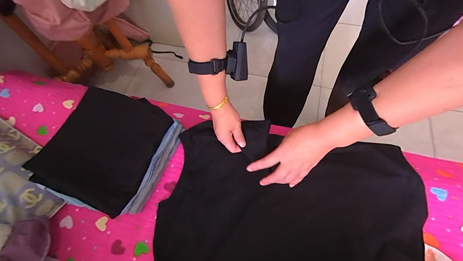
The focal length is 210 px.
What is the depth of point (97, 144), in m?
0.440
